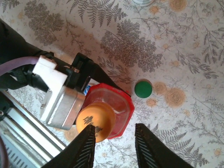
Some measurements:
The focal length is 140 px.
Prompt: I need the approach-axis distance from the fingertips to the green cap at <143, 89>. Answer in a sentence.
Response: The green cap at <143, 89> lies ahead of the gripper tips, along the gripper axis, by 8.1 in.

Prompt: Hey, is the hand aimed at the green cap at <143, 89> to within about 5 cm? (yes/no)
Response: No

